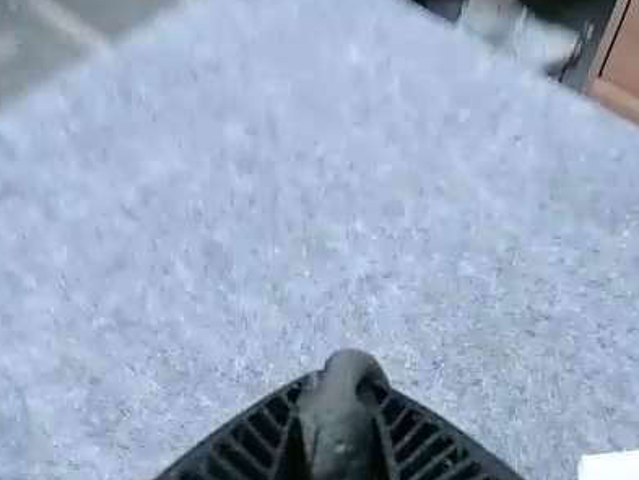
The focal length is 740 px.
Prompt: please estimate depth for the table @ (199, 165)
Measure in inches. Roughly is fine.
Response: about 18 inches

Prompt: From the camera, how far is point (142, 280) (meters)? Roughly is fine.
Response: about 0.40 meters

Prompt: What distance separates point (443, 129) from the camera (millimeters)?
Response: about 460 millimeters

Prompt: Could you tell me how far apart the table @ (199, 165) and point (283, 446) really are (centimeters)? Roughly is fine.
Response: about 35 centimeters

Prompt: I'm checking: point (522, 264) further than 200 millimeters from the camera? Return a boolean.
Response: true

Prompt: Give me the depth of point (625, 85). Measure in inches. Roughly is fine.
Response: about 43 inches

